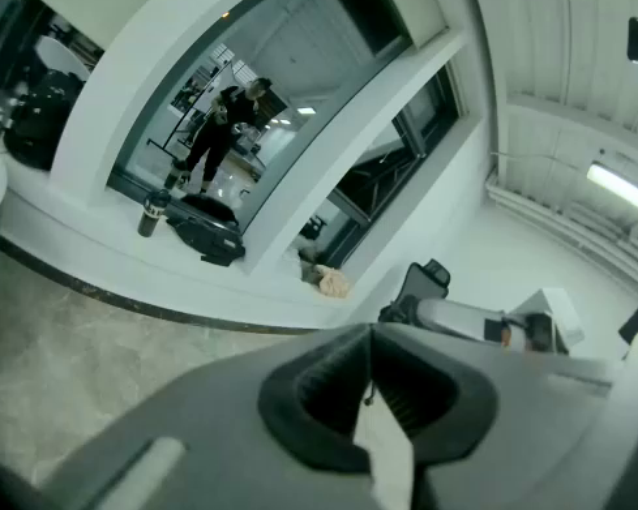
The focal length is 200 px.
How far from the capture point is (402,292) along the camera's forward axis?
1490mm

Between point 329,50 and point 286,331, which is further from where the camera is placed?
point 329,50

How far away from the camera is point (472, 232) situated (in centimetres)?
200.5

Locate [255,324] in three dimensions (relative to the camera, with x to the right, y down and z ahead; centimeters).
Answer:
(-38.9, 41.6, 117.8)

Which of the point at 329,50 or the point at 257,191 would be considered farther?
the point at 329,50

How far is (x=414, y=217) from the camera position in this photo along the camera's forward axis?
1316 millimetres

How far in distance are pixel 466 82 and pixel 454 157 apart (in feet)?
2.074

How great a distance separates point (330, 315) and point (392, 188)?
1119mm

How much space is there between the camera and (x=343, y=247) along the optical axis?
1597mm

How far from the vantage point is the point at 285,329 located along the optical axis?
1340 mm

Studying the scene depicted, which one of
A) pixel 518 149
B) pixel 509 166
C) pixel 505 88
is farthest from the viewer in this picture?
pixel 509 166

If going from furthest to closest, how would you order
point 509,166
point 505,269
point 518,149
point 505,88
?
point 505,269
point 509,166
point 518,149
point 505,88

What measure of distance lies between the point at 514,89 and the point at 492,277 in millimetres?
1990

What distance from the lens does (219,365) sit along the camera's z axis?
0.073 metres

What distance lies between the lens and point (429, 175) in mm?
1243

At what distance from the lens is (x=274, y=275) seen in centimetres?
113.7

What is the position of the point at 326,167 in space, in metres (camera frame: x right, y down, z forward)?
(0.025, -0.389, 0.823)

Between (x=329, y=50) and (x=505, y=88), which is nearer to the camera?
(x=505, y=88)

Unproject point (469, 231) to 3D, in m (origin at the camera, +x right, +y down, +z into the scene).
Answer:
(1.918, -0.261, 2.044)

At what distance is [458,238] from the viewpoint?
2.120 metres

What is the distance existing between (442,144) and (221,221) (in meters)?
1.729

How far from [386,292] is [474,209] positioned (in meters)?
1.577

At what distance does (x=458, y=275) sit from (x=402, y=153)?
166.4 cm
